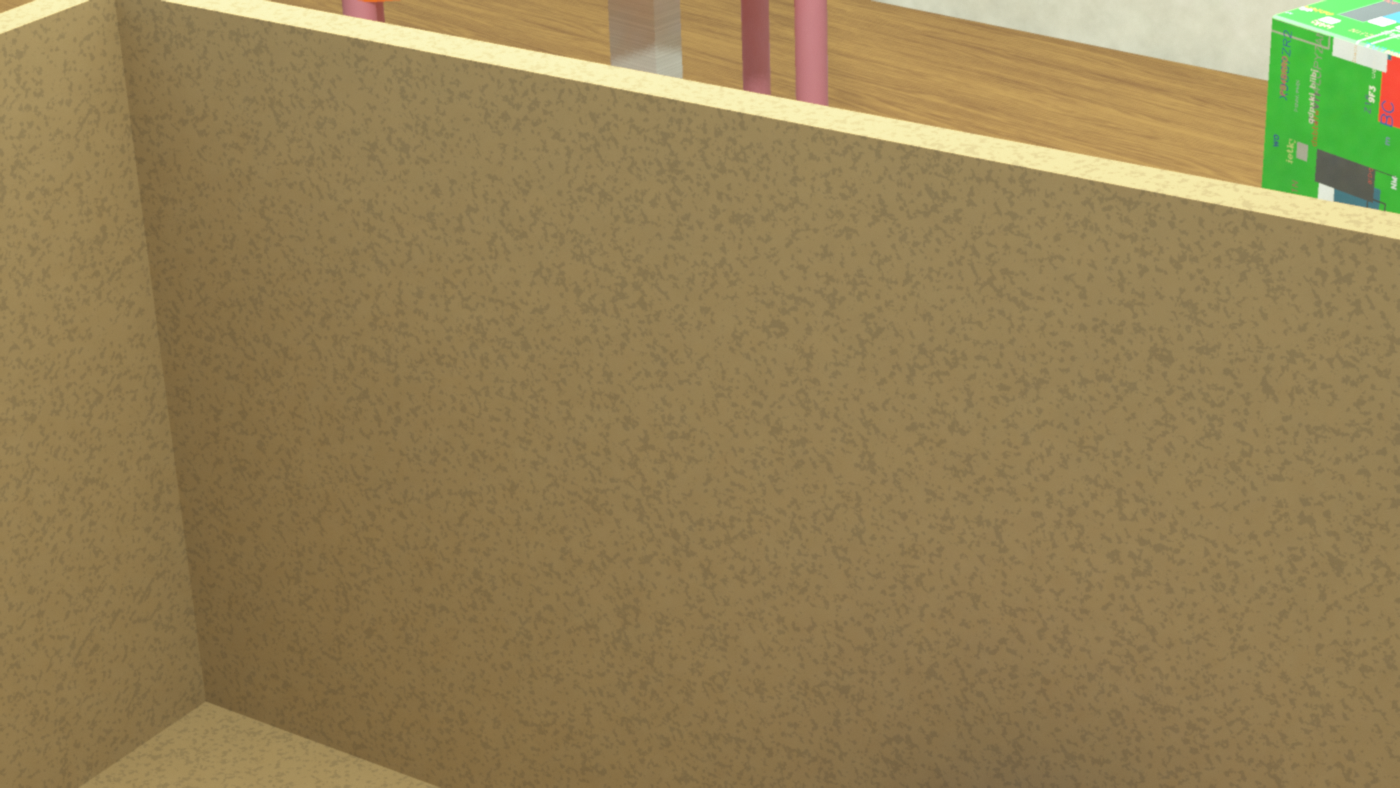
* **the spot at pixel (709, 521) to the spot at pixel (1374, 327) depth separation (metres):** 0.120
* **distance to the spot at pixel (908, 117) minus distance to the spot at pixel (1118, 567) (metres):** 2.602
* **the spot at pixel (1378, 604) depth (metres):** 0.562
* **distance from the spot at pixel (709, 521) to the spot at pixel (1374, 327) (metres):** 0.183
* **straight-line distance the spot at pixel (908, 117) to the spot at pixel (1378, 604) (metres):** 2.663
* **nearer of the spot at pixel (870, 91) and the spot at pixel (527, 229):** spot at pixel (527, 229)
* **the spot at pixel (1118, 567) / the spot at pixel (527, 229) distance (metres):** 0.166
